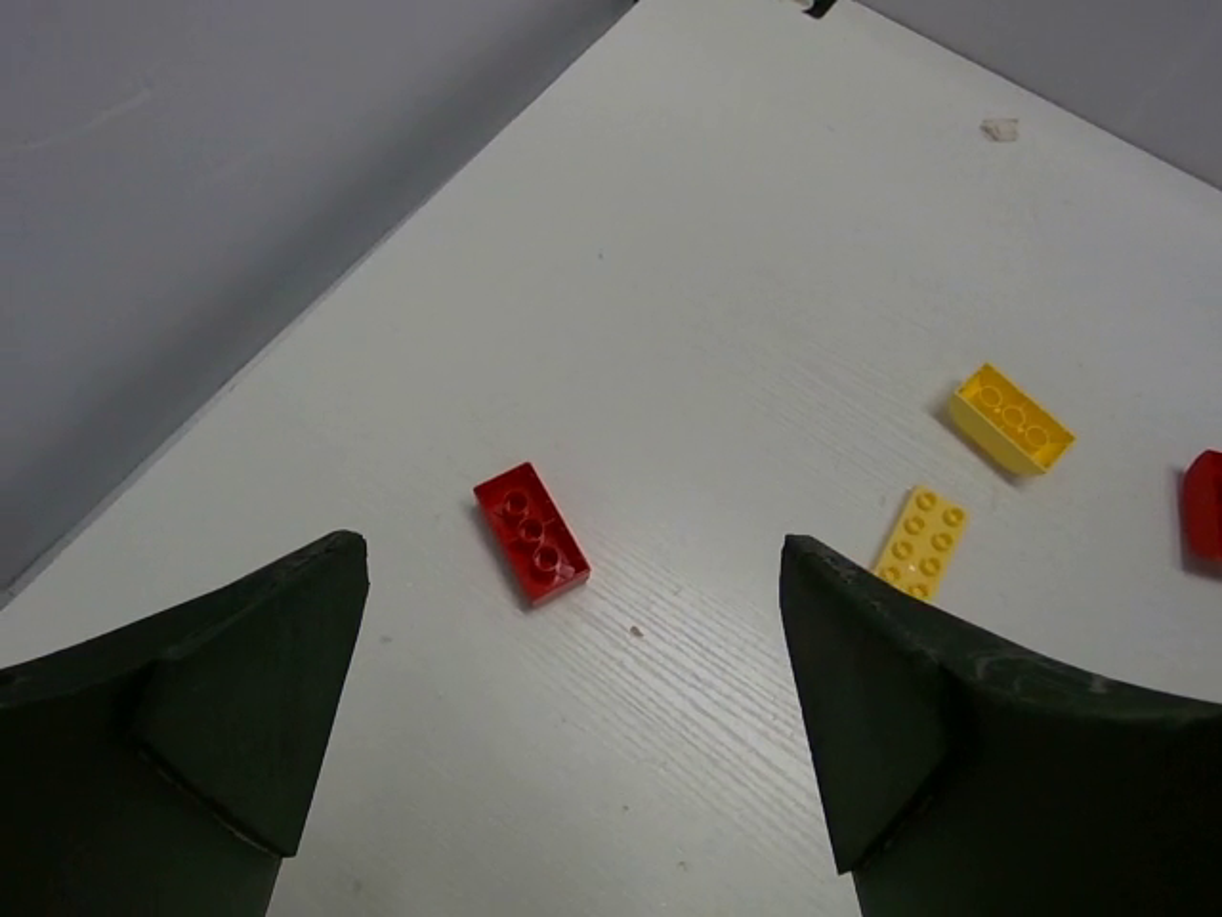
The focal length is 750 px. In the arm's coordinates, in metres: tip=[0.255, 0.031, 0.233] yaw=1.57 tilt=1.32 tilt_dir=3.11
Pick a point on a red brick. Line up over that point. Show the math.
Red brick: pixel (531, 535)
Going straight down, the gripper lands at: (528, 701)
Error right in the image ≈ -0.002 m
Error up in the image ≈ 0.076 m
Image right, in the arm's axes = (cos(yaw), sin(yaw)) = (cos(1.57), sin(1.57)) = (0.001, 1.000)
Image up, in the arm's axes = (-sin(yaw), cos(yaw)) = (-1.000, 0.001)
Move = error right * image right + error up * image up = -0.002 * (0.001, 1.000) + 0.076 * (-1.000, 0.001) = (-0.076, -0.002) m
New position = tip + move = (0.255, 0.031) + (-0.076, -0.002) = (0.179, 0.029) m
Length of the move = sqrt((-0.076)^2 + (-0.002)^2) = 0.076 m
Lined up to begin with (within 0.02 m)? 0.076 >= 0.02, so no
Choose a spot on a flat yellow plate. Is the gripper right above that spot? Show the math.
Flat yellow plate: pixel (921, 543)
Going straight down, the gripper lands at: (528, 701)
Error right in the image ≈ 0.200 m
Error up in the image ≈ 0.081 m
Image right, in the arm's axes = (cos(yaw), sin(yaw)) = (cos(1.57), sin(1.57)) = (0.001, 1.000)
Image up, in the arm's axes = (-sin(yaw), cos(yaw)) = (-1.000, 0.001)
Move = error right * image right + error up * image up = 0.200 * (0.001, 1.000) + 0.081 * (-1.000, 0.001) = (-0.081, 0.200) m
New position = tip + move = (0.255, 0.031) + (-0.081, 0.200) = (0.174, 0.231) m
Length of the move = sqrt((-0.081)^2 + 0.200^2) = 0.216 m
Lined up (within 0.02 m)? 0.216 >= 0.02, so no
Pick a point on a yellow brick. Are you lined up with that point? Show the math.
Yellow brick: pixel (1014, 417)
Going straight down, the gripper lands at: (528, 701)
Error right in the image ≈ 0.261 m
Error up in the image ≈ 0.152 m
Image right, in the arm's axes = (cos(yaw), sin(yaw)) = (cos(1.57), sin(1.57)) = (0.001, 1.000)
Image up, in the arm's axes = (-sin(yaw), cos(yaw)) = (-1.000, 0.001)
Move = error right * image right + error up * image up = 0.261 * (0.001, 1.000) + 0.152 * (-1.000, 0.001) = (-0.152, 0.261) m
New position = tip + move = (0.255, 0.031) + (-0.152, 0.261) = (0.103, 0.292) m
Length of the move = sqrt((-0.152)^2 + 0.261^2) = 0.302 m
Lined up (within 0.02 m)? 0.302 >= 0.02, so no
